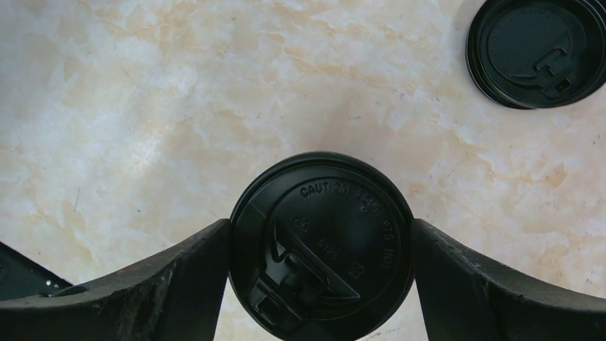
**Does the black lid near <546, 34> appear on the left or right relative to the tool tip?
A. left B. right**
B

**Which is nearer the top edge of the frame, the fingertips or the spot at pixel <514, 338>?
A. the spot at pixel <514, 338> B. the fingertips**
B

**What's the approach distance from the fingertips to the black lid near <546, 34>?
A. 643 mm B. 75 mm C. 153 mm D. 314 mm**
C

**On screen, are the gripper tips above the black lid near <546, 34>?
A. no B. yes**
A

